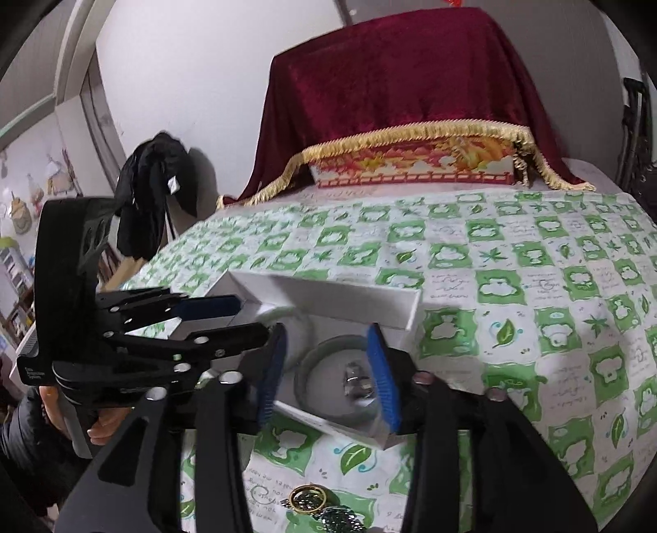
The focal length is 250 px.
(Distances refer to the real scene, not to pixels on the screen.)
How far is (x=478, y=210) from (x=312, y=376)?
272 mm

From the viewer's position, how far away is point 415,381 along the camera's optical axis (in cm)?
6.9

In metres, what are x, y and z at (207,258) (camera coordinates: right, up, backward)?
(-0.196, 0.015, -0.384)

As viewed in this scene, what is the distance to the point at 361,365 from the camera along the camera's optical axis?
16.7cm

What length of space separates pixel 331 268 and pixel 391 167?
10.43 inches

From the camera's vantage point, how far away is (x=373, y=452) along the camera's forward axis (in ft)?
0.39

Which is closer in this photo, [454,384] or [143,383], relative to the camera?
[143,383]

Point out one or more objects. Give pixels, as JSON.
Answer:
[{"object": "gold ring", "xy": [308, 498]}]

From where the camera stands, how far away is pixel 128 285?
41.0 cm

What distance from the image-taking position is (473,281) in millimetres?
192

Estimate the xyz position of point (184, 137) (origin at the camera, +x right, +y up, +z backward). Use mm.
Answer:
(-632, 585, -885)

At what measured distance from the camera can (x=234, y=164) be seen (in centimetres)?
88.5

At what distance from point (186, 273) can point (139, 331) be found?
127 millimetres

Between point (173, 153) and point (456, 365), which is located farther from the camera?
point (173, 153)

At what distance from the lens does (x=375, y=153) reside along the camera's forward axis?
414 mm

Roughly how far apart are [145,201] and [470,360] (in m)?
1.12

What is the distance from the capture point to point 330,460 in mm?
120

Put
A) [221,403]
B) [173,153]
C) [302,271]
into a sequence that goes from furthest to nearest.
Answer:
1. [173,153]
2. [302,271]
3. [221,403]
